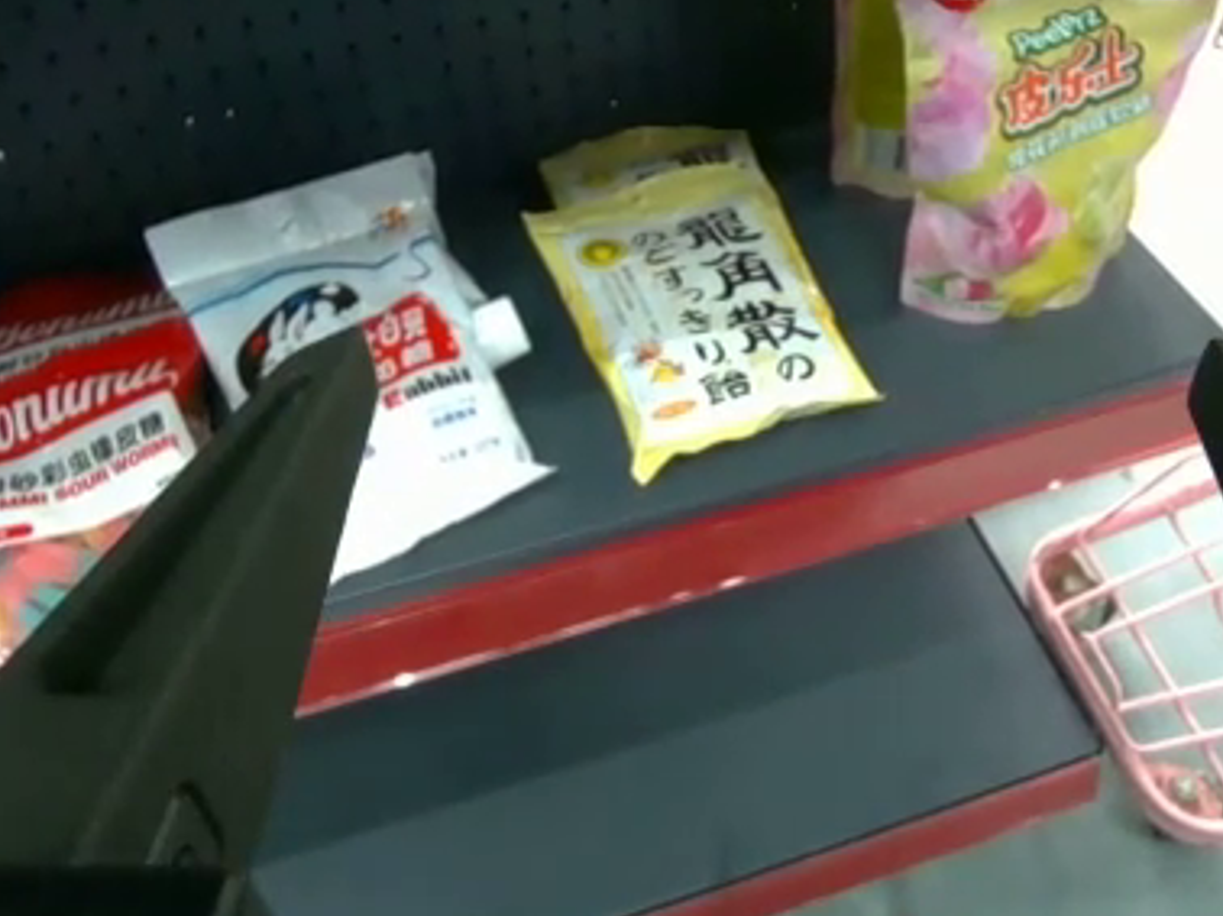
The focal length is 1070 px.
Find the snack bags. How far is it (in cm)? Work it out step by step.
Location: (694, 289)
Opposite edges: (592, 355), (804, 265)
Size in the image = sqrt((804 - 592)^2 + (355 - 265)^2) = 230 px
Real size ≈ 12.7 cm
Distance from the camera = focal length * real size / size in the image = 1070 * 12.7 / 230 = 59.1 cm
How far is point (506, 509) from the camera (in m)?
0.499
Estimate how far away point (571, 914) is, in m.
0.764
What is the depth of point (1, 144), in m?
0.555
